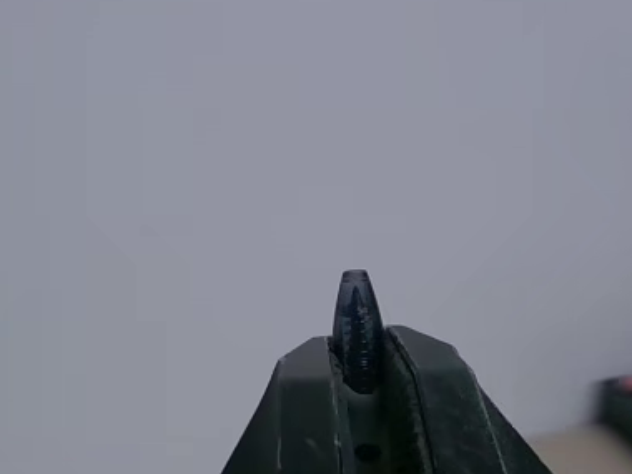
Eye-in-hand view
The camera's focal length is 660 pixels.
Pixel (375, 381) is how far from the camera? Reply in plain English.
Its depth is about 89 mm.
Camera distance of pixel (444, 409)? Reply in plain English.
Close to 70 mm.
Compute the depth of pixel (341, 316) in camera coordinates. Reply in plain English.
Roughly 92 mm from the viewpoint.
Estimate the real-world distance between pixel (346, 320) and pixel (343, 409). Reply in plain English.
Approximately 16 mm.
